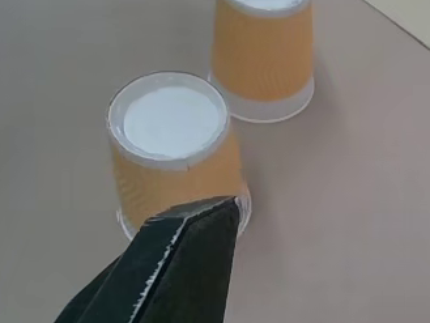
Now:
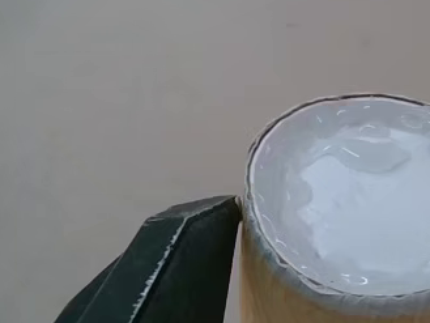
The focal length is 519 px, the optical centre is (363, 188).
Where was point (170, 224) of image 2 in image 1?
on the gripper
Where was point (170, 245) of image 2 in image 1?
on the gripper
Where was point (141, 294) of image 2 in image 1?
on the gripper
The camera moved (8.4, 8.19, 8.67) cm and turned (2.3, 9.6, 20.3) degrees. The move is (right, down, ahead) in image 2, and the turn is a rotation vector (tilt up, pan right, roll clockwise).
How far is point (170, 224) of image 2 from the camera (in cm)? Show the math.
Same point in image 1: it moves with the camera, so can't triangulate
Depth by eye ≈ 7.6 cm
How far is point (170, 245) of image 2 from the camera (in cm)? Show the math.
Same point in image 1: it moves with the camera, so can't triangulate
Depth by eye ≈ 7.0 cm
